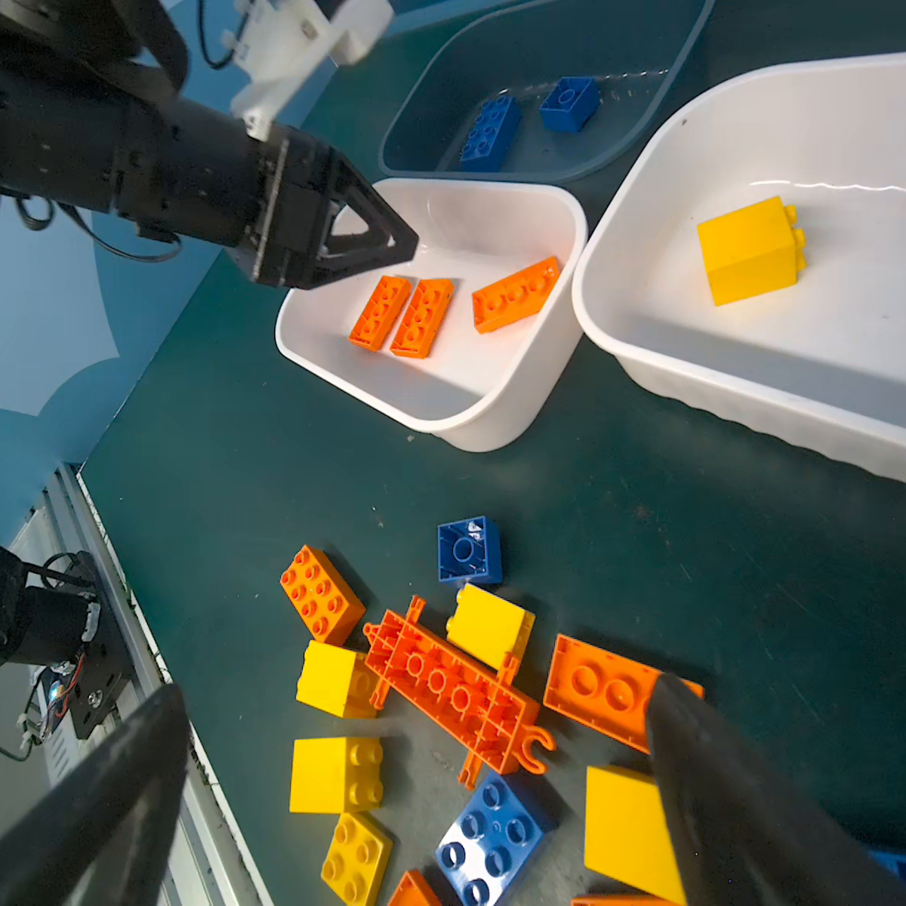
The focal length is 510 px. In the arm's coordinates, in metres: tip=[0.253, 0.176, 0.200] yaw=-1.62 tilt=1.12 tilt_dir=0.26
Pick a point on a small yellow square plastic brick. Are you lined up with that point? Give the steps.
Small yellow square plastic brick: at (752, 243)
Spot straight below the gripper: (620, 737)
Error right in the image ~ 0.117 m
Error up in the image ~ 0.203 m
Image right, in the arm's axes = (cos(yaw), sin(yaw)) = (cos(-1.62), sin(-1.62)) = (-0.049, -0.999)
Image up, in the arm's axes = (-sin(yaw), cos(yaw)) = (0.999, -0.049)
Move = error right * image right + error up * image up = 0.117 * (-0.049, -0.999) + 0.203 * (0.999, -0.049) = (0.197, -0.127) m
Target = tip + move = (0.253, 0.176) + (0.197, -0.127) = (0.450, 0.049) m
Length of the move = sqrt(0.197**2 + (-0.127)**2) = 0.234 m
Lined up (within 0.02 m)? 0.234 >= 0.02, so no
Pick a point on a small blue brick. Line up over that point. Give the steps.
Small blue brick: at (571, 102)
Spot straight below the gripper: (620, 737)
Error right in the image ~ 0.058 m (measured parallel to the ground, though from here the point appears left of the landing spot)
Error up in the image ~ 0.399 m
Image right, in the arm's axes = (cos(yaw), sin(yaw)) = (cos(-1.62), sin(-1.62)) = (-0.049, -0.999)
Image up, in the arm's axes = (-sin(yaw), cos(yaw)) = (0.999, -0.049)
Move = error right * image right + error up * image up = 0.058 * (-0.049, -0.999) + 0.399 * (0.999, -0.049) = (0.396, -0.077) m
Target = tip + move = (0.253, 0.176) + (0.396, -0.077) = (0.649, 0.099) m
Length of the move = sqrt(0.396**2 + (-0.077)**2) = 0.403 m
Lined up before the move (within 0.02 m)? 0.403 >= 0.02, so no
